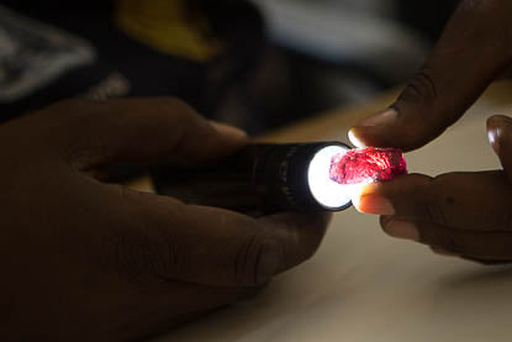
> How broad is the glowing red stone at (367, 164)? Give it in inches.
0.5 in.
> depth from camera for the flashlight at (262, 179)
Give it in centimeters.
48.2 cm.
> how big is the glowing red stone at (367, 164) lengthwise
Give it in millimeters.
27 mm.
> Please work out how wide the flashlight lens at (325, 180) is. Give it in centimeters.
2.2 cm.
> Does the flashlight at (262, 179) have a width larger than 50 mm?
No.
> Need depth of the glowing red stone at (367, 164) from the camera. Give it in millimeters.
476 mm.
